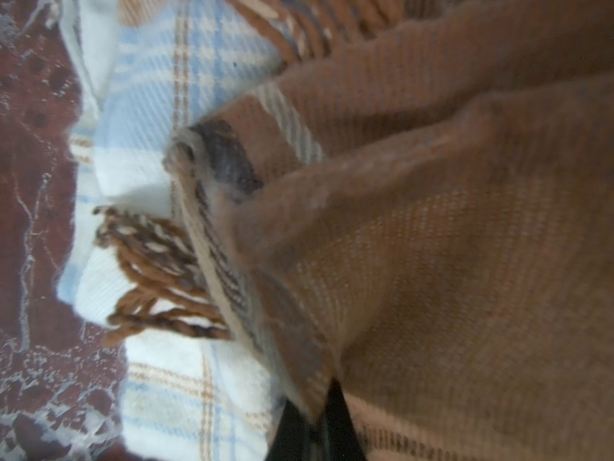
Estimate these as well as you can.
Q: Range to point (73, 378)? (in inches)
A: Approx. 6.6 inches
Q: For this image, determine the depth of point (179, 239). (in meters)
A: Approx. 0.101 meters
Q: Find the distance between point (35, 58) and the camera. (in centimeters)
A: Approx. 15.3 centimeters
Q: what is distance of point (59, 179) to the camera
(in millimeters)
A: Approx. 157 millimeters
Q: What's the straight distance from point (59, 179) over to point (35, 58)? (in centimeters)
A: Approx. 6.6 centimeters
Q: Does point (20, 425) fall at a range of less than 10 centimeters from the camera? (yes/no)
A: No
